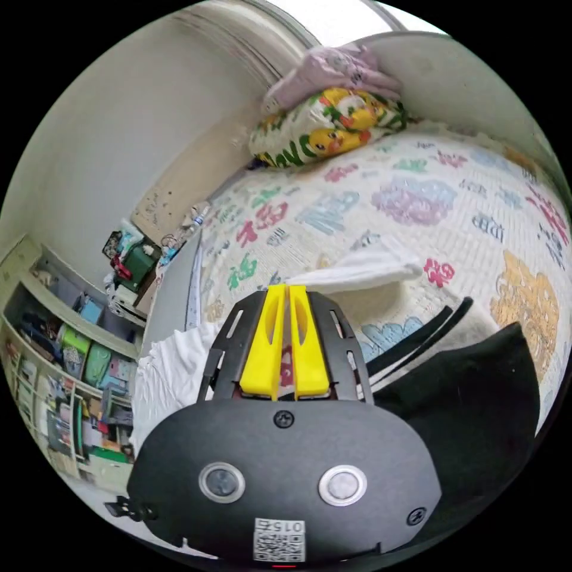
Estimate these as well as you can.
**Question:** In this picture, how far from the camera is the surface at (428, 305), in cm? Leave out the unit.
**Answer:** 18.8

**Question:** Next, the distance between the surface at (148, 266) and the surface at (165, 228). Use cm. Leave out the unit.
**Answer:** 51.9

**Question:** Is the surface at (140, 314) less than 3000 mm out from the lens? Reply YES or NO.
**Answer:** YES

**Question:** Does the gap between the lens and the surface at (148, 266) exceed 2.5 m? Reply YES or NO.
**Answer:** NO

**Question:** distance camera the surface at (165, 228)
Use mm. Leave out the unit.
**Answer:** 1725

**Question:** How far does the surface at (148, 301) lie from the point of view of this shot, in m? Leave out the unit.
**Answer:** 1.601

